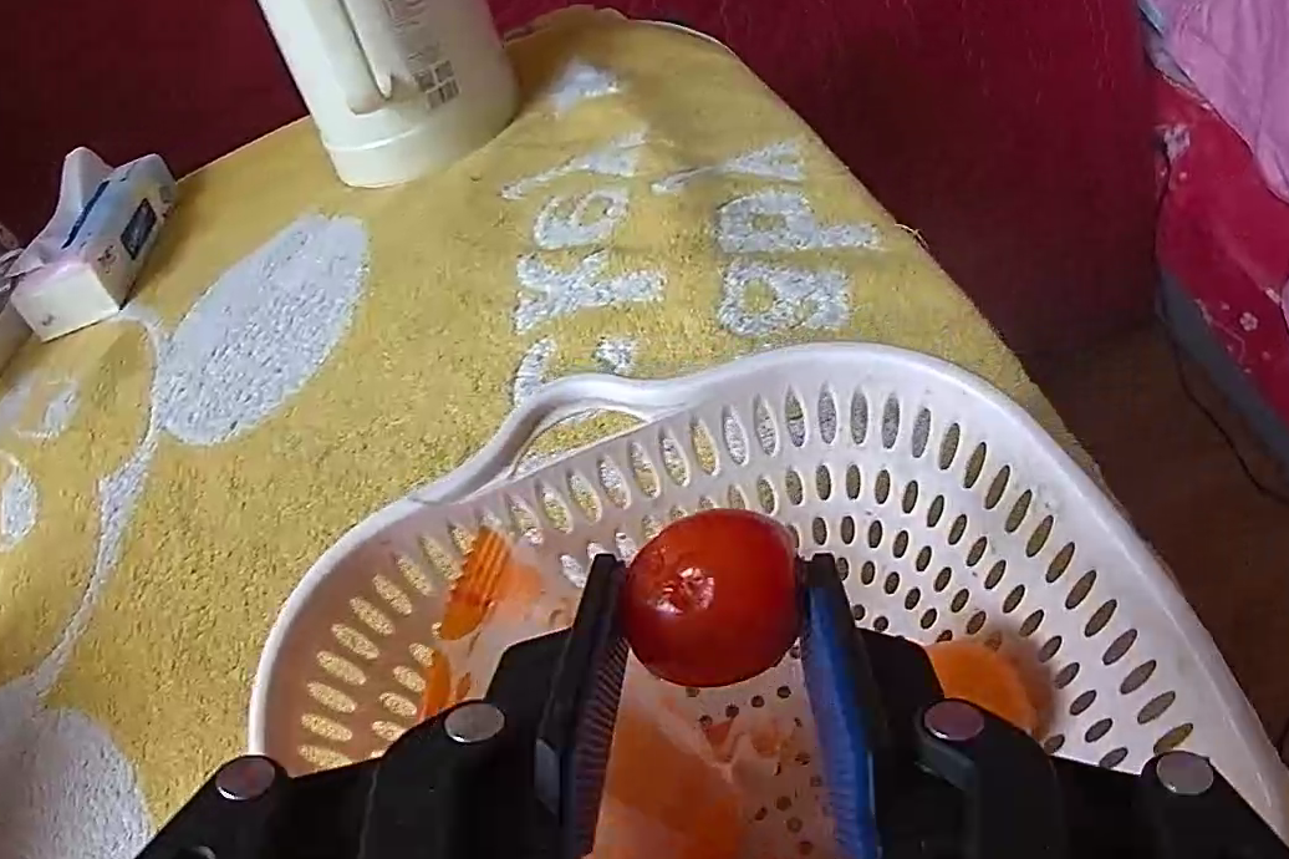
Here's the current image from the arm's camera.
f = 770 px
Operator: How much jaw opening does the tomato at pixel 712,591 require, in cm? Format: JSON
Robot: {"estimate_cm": 2.7}
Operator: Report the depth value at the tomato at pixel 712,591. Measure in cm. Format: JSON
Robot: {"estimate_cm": 11.0}
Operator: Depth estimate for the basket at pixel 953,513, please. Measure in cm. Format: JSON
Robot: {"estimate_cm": 16.3}
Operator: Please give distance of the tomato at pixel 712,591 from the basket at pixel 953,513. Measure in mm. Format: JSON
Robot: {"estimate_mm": 76}
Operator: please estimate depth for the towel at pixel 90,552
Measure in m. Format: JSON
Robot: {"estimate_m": 0.257}
